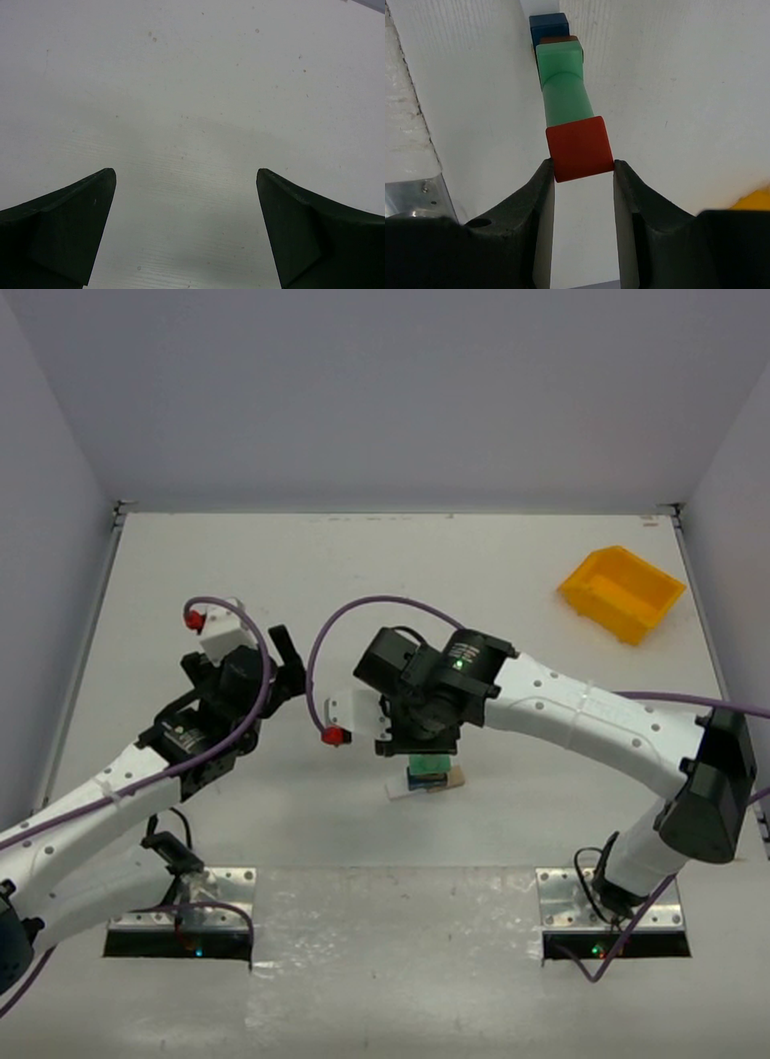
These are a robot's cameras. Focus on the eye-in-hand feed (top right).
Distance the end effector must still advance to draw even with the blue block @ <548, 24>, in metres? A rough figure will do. That'd be 0.12 m.
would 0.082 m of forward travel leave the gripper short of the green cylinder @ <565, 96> no
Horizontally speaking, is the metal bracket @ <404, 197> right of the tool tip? no
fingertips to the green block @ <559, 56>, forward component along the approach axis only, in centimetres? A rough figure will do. Looks like 7 cm.
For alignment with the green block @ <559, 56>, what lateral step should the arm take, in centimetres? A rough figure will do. About 2 cm left, I think.
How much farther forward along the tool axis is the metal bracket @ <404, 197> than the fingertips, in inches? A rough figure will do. 3 in or so.
